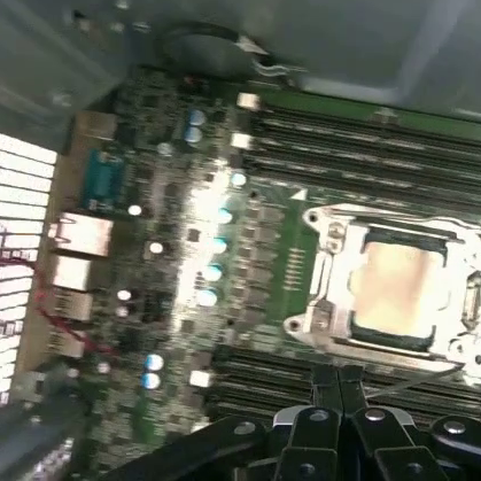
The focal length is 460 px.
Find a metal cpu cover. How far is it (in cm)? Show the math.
Pixel: (397, 279)
Opposite edges: (312, 276), (478, 299)
Apparent size = √((478 − 312)² + (299 − 276)²) = 168 px
Real size ≈ 8.3 cm
Distance = focal length × real size ÷ apparent size = 460 × 8.3 ÷ 168 = 22.7 cm
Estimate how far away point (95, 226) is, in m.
0.206
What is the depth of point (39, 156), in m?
0.189
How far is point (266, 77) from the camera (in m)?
0.228
